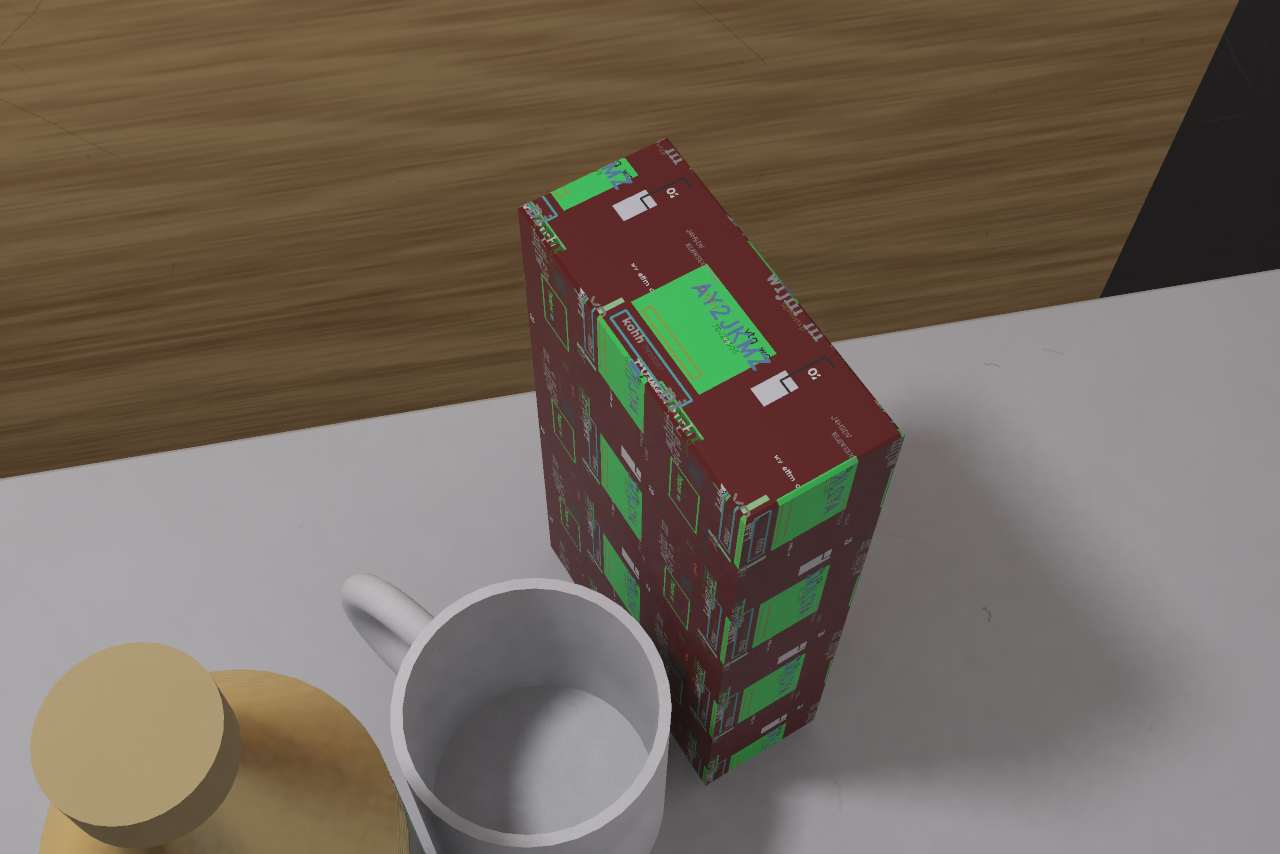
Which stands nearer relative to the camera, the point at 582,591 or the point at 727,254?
the point at 727,254

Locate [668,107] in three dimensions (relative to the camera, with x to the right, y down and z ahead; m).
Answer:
(0.012, -0.138, 0.666)

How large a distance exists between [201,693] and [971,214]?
0.604 m

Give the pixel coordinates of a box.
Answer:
[699,447]

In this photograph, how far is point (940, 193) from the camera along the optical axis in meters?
0.761

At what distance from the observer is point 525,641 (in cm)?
43.0

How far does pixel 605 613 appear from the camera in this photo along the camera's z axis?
0.398 m

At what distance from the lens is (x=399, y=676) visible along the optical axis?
1.269ft

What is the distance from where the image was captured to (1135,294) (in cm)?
53.7

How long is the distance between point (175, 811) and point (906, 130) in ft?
1.797

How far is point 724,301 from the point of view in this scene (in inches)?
12.77

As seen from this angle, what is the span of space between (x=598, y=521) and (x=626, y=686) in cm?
5.2

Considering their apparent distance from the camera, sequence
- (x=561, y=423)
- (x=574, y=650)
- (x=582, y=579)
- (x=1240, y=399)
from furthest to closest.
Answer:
(x=1240, y=399) > (x=582, y=579) > (x=574, y=650) > (x=561, y=423)

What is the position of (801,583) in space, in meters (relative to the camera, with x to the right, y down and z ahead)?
(0.036, 0.035, 0.348)

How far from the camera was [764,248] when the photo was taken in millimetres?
772

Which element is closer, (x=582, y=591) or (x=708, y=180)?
(x=582, y=591)

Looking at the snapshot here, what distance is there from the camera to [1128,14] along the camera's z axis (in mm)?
673

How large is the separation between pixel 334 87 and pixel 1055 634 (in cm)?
34.9
